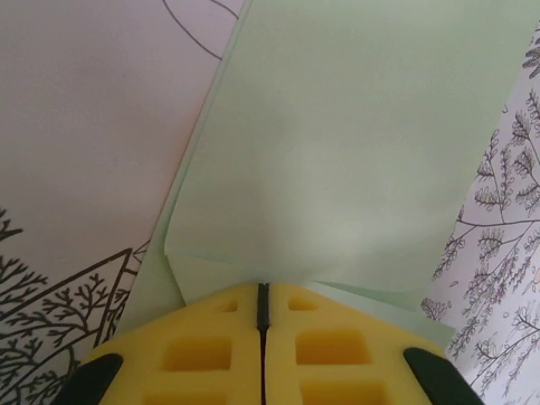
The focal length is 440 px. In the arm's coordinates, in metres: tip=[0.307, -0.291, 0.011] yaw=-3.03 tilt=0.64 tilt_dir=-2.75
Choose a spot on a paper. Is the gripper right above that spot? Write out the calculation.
Paper: at (332, 167)
Where the gripper would land: (259, 300)
Error right in the image ≈ 0.020 m
Error up in the image ≈ 0.026 m
Image right, in the arm's axes = (cos(yaw), sin(yaw)) = (cos(-3.03), sin(-3.03)) = (-0.994, -0.111)
Image up, in the arm's axes = (-sin(yaw), cos(yaw)) = (0.111, -0.994)
Move = error right * image right + error up * image up = 0.020 * (-0.994, -0.111) + 0.026 * (0.111, -0.994) = (-0.017, -0.028) m
Target = tip + move = (0.307, -0.291) + (-0.017, -0.028) = (0.290, -0.319) m
Distance to move = sqrt((-0.017)^2 + (-0.028)^2) = 0.033 m
Lined up (within 0.02 m)? 0.033 >= 0.02, so no
